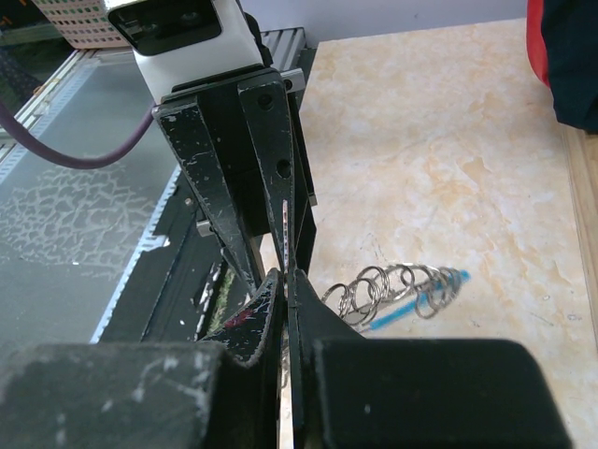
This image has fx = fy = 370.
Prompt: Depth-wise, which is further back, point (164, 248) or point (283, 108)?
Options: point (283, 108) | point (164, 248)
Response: point (164, 248)

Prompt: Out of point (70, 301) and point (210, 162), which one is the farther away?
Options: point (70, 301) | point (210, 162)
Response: point (70, 301)

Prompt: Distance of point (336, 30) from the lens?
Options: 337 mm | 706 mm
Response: 706 mm

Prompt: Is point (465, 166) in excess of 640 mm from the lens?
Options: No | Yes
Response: No

